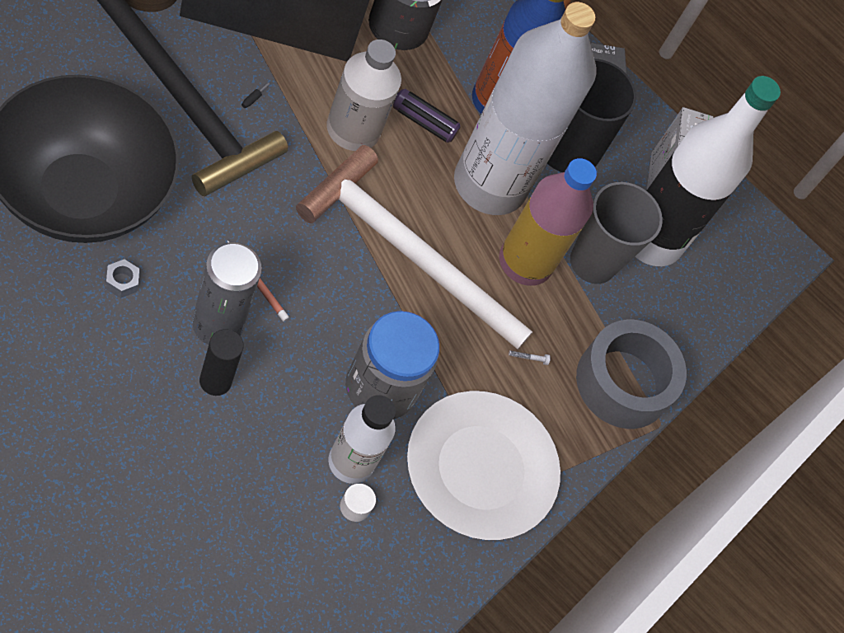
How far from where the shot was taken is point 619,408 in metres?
1.607

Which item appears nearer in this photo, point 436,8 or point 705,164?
point 705,164

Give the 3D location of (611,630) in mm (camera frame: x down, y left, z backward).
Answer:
(277, -167, -1347)

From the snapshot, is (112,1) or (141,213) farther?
(112,1)

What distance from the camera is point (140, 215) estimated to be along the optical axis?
5.213 feet

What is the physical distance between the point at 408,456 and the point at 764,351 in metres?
1.343

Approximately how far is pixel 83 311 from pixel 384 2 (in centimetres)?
50.0

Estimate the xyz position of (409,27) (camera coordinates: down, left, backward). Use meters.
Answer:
(-0.332, 0.015, -1.754)

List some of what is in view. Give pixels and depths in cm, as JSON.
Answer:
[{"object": "bottle", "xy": [364, 96], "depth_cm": 163.0}]

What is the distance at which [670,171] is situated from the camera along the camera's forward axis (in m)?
1.633

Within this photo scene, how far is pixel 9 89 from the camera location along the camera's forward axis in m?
1.650

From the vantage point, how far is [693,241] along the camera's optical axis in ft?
5.834

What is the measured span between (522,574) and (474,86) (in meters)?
0.941

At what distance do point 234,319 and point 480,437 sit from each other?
0.287 m

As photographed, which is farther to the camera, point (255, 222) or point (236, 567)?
point (255, 222)

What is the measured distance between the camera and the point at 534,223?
1601 millimetres

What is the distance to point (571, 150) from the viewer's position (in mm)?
1738

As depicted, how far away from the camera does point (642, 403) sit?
160.7 centimetres
